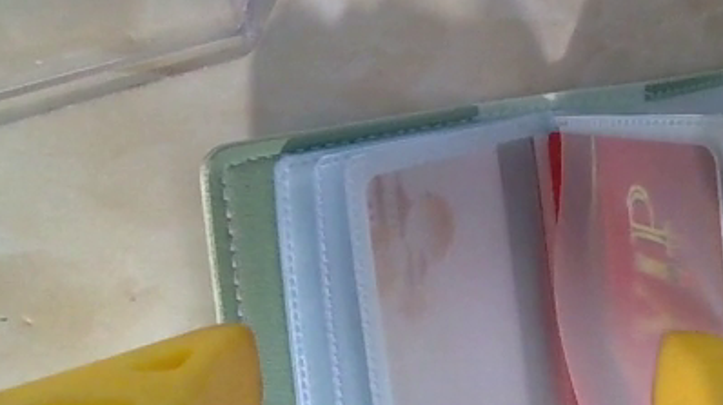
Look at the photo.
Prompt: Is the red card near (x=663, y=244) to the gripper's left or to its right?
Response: Right.

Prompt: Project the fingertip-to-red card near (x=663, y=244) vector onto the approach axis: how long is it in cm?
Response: 3.4 cm.

